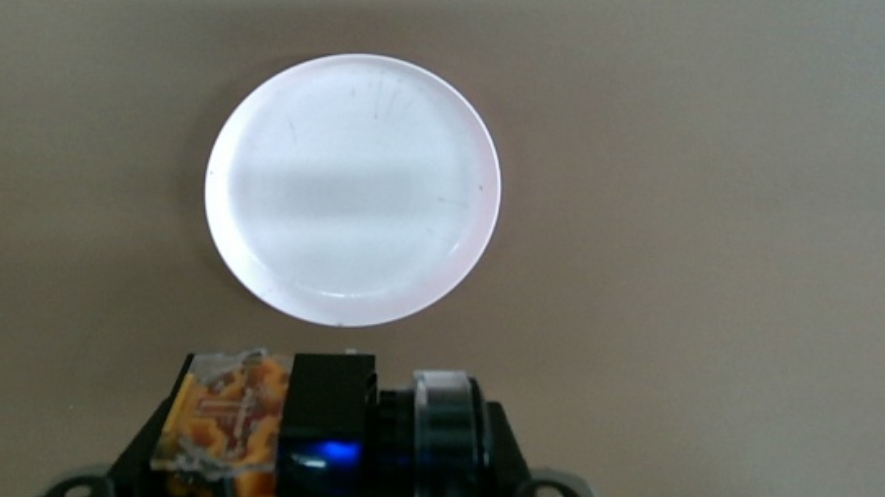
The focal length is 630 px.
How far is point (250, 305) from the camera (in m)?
0.441
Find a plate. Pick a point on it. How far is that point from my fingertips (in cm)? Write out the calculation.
Where the fingertips would meet: at (337, 429), depth ≈ 16.4 cm
Plate: at (354, 180), depth ≈ 40.9 cm
Ahead = object depth - fingertip depth = 40.9 - 16.4 = 24.5 cm
Right of the fingertips ≈ -0.5 cm
Down from the fingertips ≈ -7.2 cm
Distance = sqrt(ahead^2 + right^2 + down^2) = sqrt(24.5^2 + (-0.5)^2 + (-7.2)^2) = 25.5 cm
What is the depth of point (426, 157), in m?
0.406
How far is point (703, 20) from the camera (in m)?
0.390
